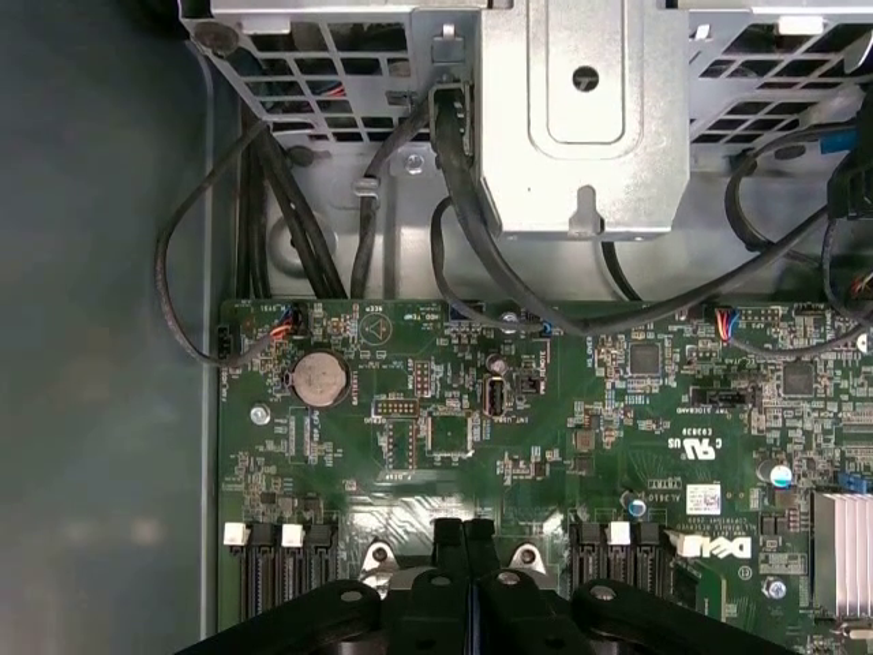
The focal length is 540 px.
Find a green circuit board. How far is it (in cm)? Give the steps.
Location: (656, 415)
Endpoints: (217, 464), (834, 482)
Span in the image = sqrt((834 - 217)^2 + (482 - 464)^2) = 617 px
Real span ≈ 23.4 cm
Depth = focal length * real span / span in the image = 540 * 23.4 / 617 = 20.5 cm
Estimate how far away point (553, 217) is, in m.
0.124
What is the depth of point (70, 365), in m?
0.129
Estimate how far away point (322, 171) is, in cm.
22.6
